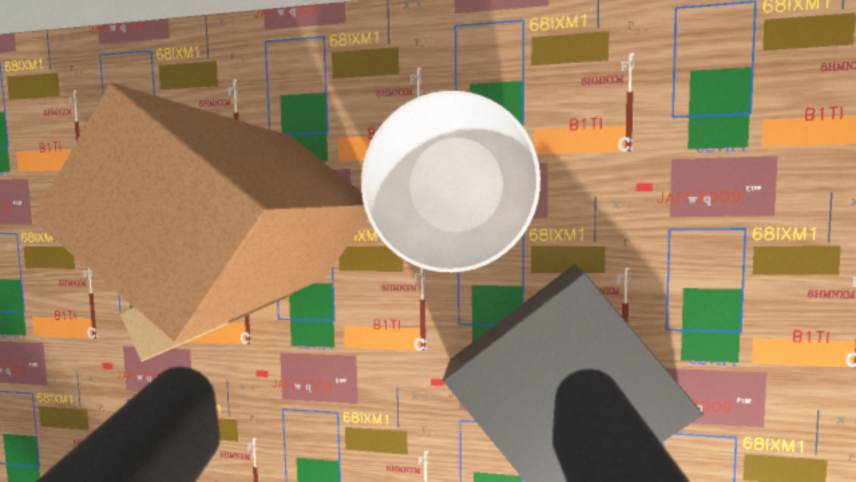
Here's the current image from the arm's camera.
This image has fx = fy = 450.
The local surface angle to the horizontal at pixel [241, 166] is 90 deg.
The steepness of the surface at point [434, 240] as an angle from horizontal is 57 deg.
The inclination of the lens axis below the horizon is 79 deg.
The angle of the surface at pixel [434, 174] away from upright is 90 deg.
